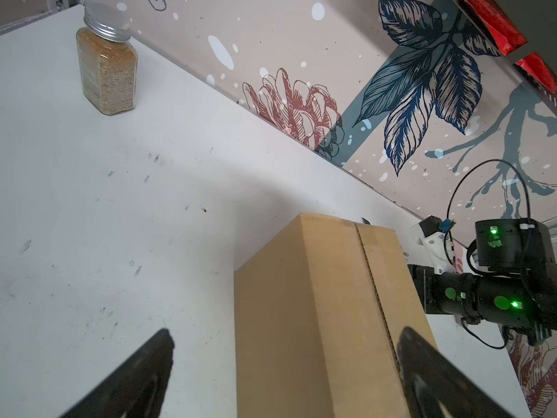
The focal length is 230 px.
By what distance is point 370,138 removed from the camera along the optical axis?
1.836 feet

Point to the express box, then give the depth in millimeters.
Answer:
[331,307], 180 millimeters

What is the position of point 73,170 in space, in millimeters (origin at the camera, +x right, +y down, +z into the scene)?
(-245, -43, 285)

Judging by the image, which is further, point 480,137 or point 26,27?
point 480,137

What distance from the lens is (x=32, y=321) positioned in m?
0.214

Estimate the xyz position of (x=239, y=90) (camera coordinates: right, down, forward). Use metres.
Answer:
(-0.086, -0.248, 0.519)

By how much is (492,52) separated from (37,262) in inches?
27.82

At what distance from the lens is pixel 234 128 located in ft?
1.503

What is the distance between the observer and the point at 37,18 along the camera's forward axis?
0.356 meters

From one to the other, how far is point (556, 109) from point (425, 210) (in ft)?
1.346

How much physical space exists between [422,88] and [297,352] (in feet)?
1.695

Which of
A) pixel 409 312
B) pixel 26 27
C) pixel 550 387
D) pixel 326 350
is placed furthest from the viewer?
pixel 550 387

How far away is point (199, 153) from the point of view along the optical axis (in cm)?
38.8

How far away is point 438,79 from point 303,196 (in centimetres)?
34.2

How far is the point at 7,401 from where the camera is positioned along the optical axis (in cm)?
18.9

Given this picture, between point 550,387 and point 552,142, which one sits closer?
point 552,142

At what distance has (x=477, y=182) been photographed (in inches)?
23.49

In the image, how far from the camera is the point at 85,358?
21.9 cm
